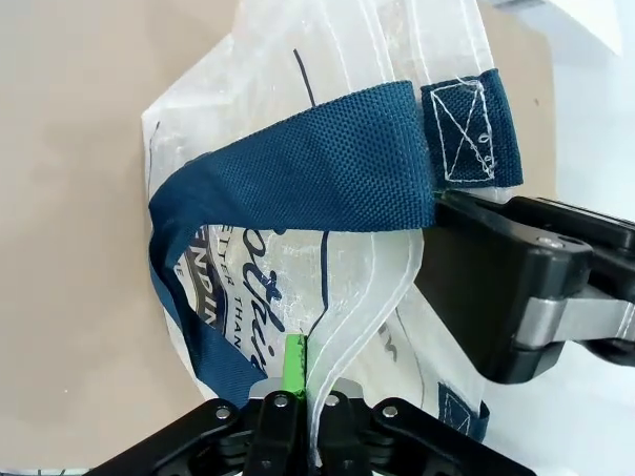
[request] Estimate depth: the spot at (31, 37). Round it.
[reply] Somewhere near 25 cm.
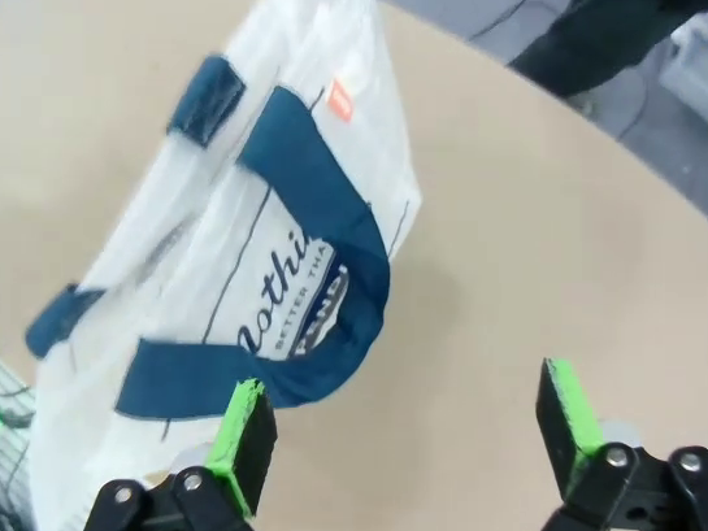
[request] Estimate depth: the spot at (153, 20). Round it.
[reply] Somewhere near 47 cm.
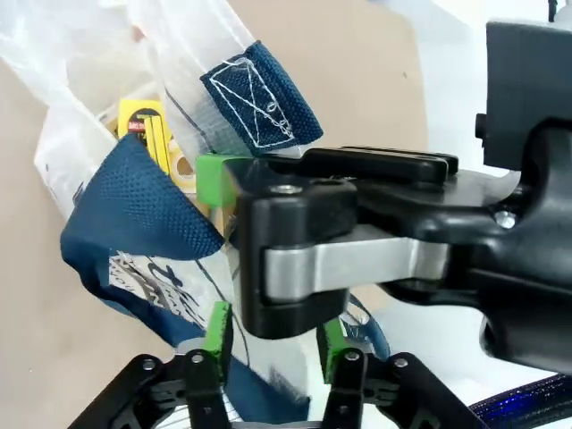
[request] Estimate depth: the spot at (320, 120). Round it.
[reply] Somewhere near 47 cm.
